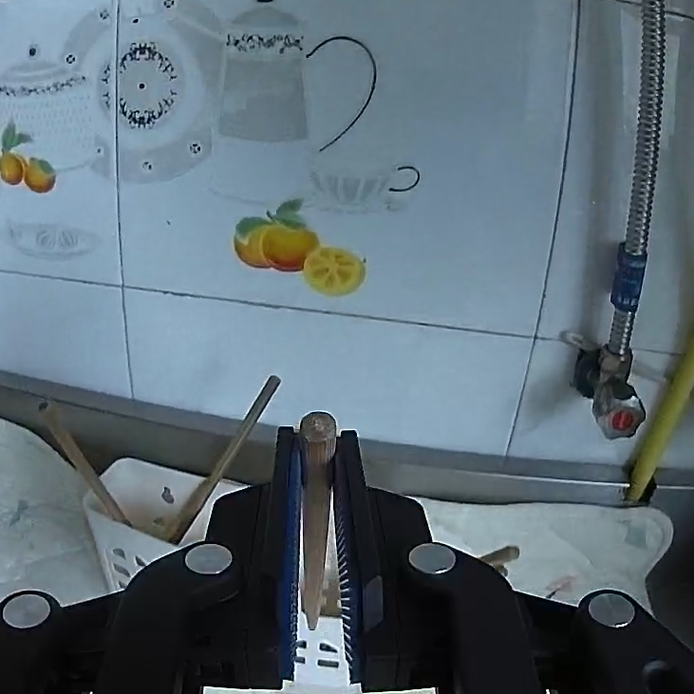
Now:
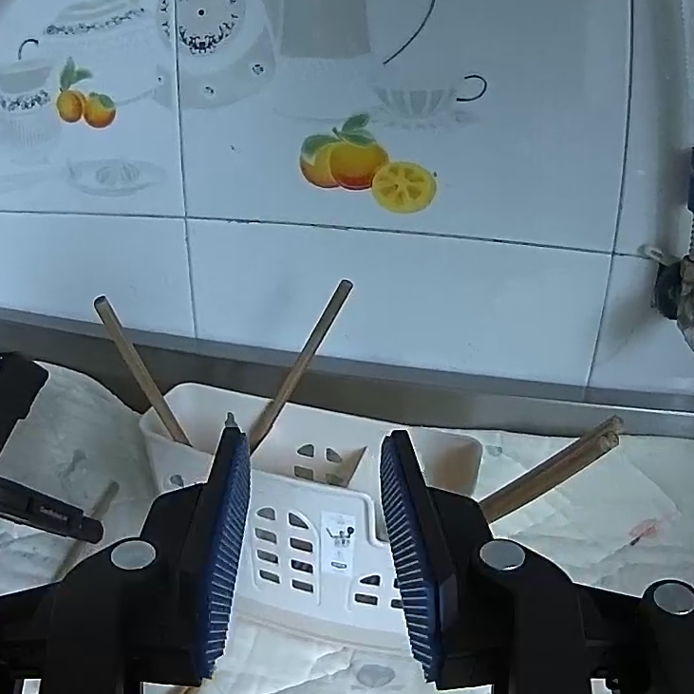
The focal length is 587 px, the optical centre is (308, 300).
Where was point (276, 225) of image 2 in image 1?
[210, 300]
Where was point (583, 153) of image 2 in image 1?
[510, 244]
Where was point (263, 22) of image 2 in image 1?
[202, 101]
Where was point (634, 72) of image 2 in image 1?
[567, 166]
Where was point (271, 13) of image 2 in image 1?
[211, 93]
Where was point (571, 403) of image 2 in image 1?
[489, 474]
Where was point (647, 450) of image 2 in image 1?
[564, 515]
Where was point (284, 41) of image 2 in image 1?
[222, 122]
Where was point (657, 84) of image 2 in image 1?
[589, 178]
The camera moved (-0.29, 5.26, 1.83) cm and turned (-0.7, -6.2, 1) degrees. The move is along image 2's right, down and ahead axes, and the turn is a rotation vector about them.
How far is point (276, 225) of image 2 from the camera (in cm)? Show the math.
Same point in image 1: (210, 300)
Lens distortion: small
Corrected for the turn = (210, 300) rotated by (0.7, 6.2, -1) degrees = (274, 294)
Shift in y = 294 - 225 = 69 px
Pixels from centre = 294 - 300 = -6 px
Depth = (focal length * move down - pixels from centre * move ahead) / shift = (587 * 5.26 - (-6) * 1.83) / 69 = (3087.62 - (-10.98)) / 69 = 3098.6 / 69 = 44.9 cm
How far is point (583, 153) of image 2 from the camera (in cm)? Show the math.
Same point in image 1: (510, 244)
Lens distortion: too large to triangulate
Depth by eye ~ 35.9 cm
